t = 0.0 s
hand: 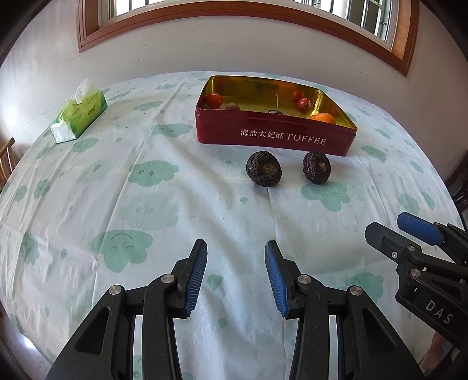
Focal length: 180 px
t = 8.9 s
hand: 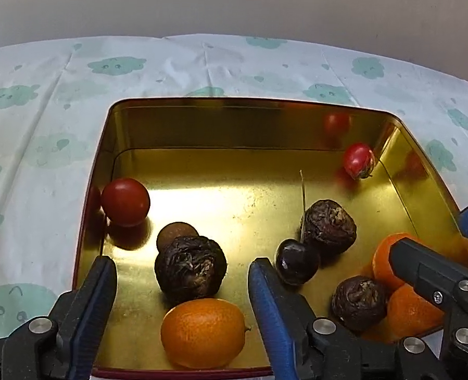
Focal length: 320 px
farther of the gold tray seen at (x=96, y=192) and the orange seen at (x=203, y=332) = The gold tray.
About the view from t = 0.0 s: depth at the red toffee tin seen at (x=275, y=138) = 8.8 in.
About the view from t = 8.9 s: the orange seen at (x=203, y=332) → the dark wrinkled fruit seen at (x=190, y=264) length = 1.4 in.
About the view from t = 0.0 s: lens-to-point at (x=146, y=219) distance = 6.3 in.
